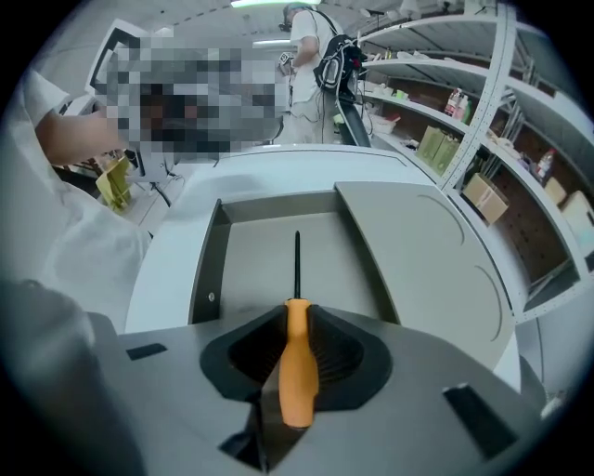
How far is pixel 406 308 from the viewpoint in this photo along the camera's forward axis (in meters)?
0.07

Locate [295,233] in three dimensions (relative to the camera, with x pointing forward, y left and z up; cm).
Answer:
(15.9, 0.2, 0.5)

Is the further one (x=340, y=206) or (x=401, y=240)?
(x=340, y=206)

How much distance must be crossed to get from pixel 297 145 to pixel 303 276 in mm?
357

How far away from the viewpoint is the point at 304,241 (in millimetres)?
154

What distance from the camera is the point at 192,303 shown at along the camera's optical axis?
0.08m

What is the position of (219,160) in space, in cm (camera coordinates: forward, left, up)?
(29.8, 19.5, 19.5)

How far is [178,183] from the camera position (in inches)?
9.72

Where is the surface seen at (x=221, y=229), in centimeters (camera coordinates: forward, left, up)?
(14.0, 8.2, 1.0)

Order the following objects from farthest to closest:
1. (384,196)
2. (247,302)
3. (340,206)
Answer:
(340,206) > (384,196) > (247,302)

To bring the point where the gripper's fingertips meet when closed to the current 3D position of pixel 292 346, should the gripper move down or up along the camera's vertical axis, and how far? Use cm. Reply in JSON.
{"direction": "down", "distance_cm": 3.2}

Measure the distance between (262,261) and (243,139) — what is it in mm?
120

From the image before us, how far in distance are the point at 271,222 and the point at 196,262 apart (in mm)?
102

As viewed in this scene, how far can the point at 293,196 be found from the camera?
0.499 feet

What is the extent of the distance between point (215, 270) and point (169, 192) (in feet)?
0.84

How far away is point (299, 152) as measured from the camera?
31.6 centimetres

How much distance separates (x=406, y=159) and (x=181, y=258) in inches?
23.12

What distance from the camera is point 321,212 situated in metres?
0.18

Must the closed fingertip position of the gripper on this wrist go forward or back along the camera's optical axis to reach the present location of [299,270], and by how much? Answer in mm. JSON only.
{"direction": "forward", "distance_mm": 26}

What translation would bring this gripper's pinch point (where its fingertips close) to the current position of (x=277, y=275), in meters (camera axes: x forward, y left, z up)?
(0.025, 0.013, 0.017)

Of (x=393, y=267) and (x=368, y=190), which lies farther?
(x=368, y=190)

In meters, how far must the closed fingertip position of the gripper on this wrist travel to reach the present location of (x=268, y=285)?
0.03

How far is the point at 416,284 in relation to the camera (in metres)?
0.08

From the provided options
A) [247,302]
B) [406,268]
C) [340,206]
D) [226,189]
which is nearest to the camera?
[406,268]

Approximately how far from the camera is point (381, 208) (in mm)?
126

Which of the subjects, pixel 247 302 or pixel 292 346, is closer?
pixel 292 346

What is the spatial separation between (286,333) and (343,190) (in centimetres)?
14.3
